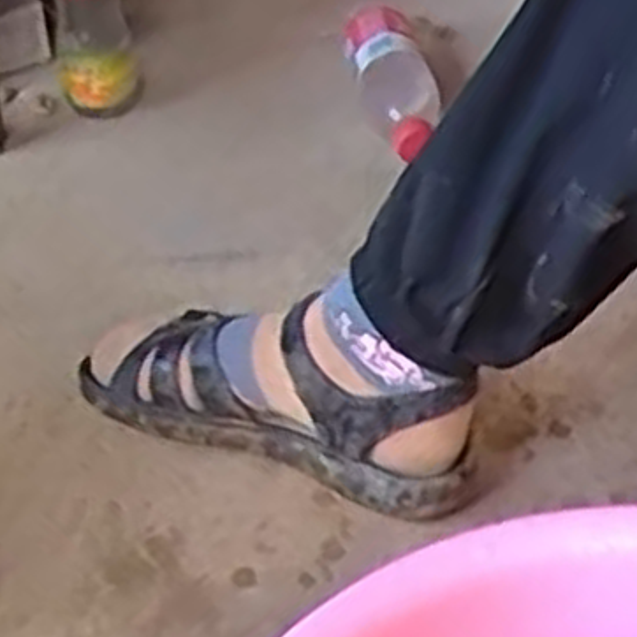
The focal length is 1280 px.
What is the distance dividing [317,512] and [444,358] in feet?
0.413

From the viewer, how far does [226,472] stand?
736 millimetres

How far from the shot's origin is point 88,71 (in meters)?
1.025

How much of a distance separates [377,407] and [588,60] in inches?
8.89

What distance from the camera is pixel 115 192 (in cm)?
96.9

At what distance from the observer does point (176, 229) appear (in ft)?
2.996

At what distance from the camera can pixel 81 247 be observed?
902mm

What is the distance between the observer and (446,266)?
0.601 m

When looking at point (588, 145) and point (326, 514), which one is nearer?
point (588, 145)

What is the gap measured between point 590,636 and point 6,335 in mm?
434

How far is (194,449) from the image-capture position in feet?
2.431

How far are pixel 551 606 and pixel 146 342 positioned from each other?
308mm

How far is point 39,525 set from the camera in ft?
2.306

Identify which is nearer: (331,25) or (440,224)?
(440,224)

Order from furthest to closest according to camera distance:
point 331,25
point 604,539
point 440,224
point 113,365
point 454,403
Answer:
point 331,25 > point 113,365 > point 454,403 > point 440,224 > point 604,539

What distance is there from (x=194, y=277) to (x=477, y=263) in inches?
12.89

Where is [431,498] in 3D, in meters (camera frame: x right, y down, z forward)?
(0.060, 0.095, 0.685)

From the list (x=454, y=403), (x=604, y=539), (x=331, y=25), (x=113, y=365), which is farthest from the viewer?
(x=331, y=25)

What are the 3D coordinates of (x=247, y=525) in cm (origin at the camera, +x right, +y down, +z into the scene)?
(-3.8, 11.0, 70.1)

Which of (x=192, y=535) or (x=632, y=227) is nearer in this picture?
(x=632, y=227)

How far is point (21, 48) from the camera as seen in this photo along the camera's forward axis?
1080 mm

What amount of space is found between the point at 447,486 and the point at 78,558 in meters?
0.196

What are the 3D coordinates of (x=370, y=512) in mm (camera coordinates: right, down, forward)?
(28, 104, 697)
